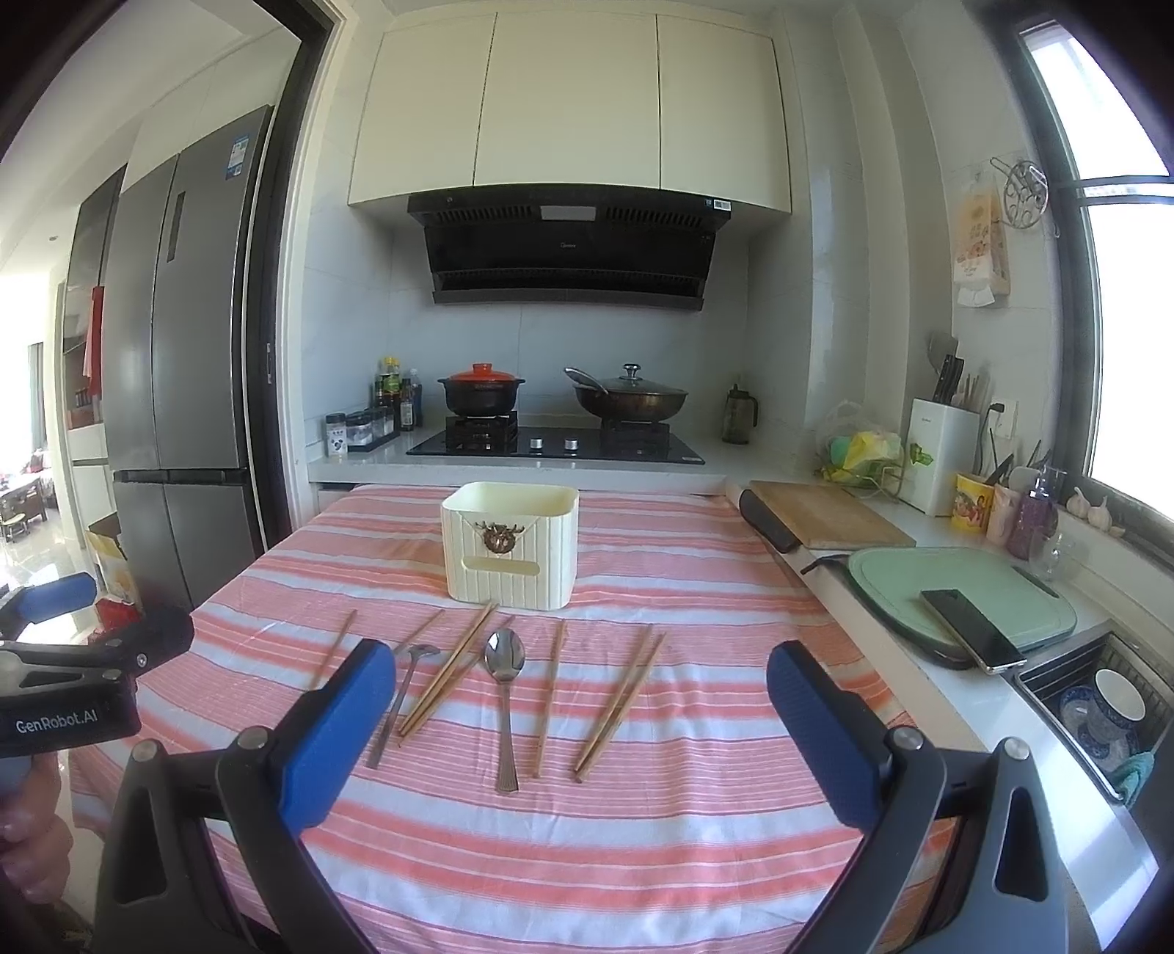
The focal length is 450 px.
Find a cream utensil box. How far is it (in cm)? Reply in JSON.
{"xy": [511, 538], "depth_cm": 51.9}
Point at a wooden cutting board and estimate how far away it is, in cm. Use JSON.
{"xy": [821, 514], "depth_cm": 69.6}
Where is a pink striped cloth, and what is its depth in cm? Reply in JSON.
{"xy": [698, 839], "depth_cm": 24.6}
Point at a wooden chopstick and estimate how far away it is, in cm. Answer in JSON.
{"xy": [613, 723], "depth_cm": 36.9}
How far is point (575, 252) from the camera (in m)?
1.212
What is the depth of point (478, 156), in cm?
92.6
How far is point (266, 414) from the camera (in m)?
0.878
